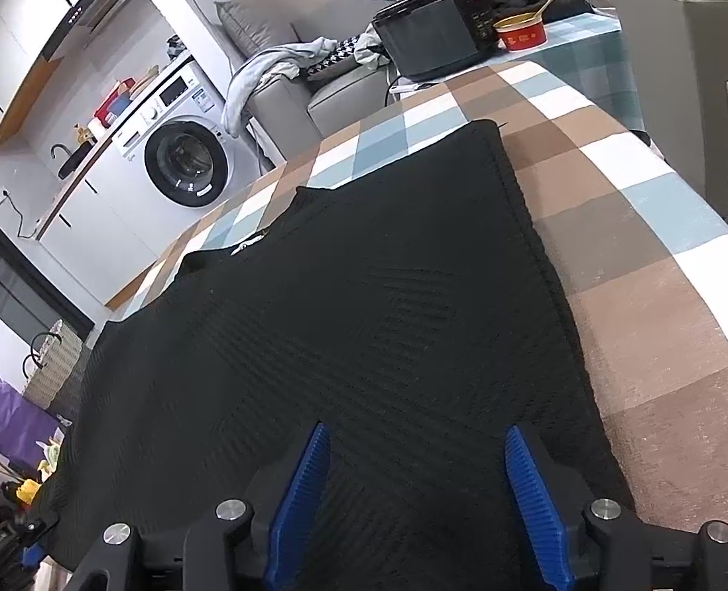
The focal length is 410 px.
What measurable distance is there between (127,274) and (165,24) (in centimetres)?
174.4

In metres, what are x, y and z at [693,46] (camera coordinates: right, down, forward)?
(0.430, -0.366, 0.342)

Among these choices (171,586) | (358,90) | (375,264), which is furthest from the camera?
(358,90)

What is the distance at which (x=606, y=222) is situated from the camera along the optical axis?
0.20 m

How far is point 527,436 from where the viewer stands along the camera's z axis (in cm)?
10.3

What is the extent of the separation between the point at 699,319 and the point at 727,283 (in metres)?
0.03

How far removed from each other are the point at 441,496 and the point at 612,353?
0.308 feet

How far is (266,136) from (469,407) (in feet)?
5.98

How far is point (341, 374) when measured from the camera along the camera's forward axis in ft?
0.68

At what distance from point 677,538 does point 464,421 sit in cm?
10.2

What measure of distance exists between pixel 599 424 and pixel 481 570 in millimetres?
68

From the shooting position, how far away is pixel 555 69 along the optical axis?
783 mm

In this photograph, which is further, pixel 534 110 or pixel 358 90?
pixel 358 90

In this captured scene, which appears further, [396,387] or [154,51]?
[154,51]

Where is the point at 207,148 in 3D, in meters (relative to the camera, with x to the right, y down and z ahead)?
(-0.797, -0.740, 1.847)

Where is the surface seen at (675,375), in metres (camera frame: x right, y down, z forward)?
(0.123, 0.030, 0.125)

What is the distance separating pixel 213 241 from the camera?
21.74 inches

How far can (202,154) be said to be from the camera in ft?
6.39

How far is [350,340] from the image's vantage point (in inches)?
8.67

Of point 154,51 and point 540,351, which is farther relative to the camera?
point 154,51

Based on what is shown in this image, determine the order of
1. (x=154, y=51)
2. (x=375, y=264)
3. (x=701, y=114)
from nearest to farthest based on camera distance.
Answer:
(x=375, y=264), (x=701, y=114), (x=154, y=51)

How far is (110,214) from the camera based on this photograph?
2.28 meters

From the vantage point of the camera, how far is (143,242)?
95.18 inches
